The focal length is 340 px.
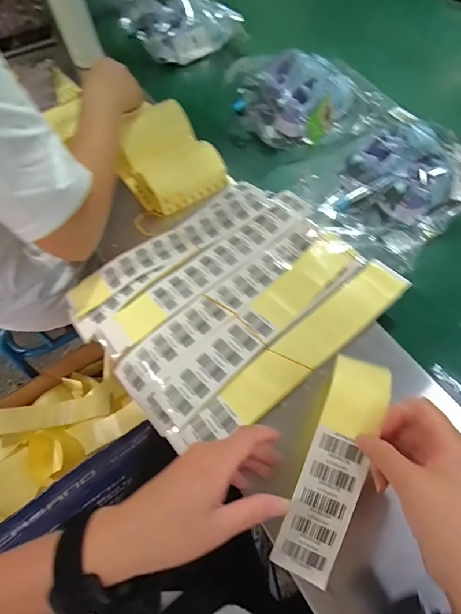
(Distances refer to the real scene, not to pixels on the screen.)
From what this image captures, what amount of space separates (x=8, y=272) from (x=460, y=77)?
1.297m

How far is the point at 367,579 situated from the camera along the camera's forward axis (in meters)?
0.335

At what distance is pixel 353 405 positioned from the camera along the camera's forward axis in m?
0.310

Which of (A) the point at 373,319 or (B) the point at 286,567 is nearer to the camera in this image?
(B) the point at 286,567

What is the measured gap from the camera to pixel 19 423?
2.324 ft

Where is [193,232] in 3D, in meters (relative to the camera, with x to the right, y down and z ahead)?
(-0.053, -0.106, 0.484)

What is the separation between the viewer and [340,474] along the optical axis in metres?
0.302

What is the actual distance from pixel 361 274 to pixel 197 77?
637 millimetres

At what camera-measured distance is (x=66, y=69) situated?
0.794 m

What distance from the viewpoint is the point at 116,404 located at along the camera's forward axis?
731 mm

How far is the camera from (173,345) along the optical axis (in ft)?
1.335

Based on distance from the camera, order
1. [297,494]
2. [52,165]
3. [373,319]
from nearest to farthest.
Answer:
[297,494] → [52,165] → [373,319]

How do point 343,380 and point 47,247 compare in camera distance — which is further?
point 47,247

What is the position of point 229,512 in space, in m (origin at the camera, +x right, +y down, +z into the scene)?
(-0.001, 0.157, 0.262)

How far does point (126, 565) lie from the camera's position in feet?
0.798

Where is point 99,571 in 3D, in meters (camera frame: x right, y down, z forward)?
(-0.092, 0.185, 0.238)

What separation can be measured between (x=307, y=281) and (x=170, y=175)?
261mm

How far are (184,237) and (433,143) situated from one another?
1.260 ft

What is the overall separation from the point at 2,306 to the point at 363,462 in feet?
1.706

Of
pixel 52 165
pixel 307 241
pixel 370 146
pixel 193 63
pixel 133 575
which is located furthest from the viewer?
pixel 193 63

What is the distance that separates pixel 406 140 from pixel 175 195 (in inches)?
13.46

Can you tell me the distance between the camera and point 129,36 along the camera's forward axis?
0.757m
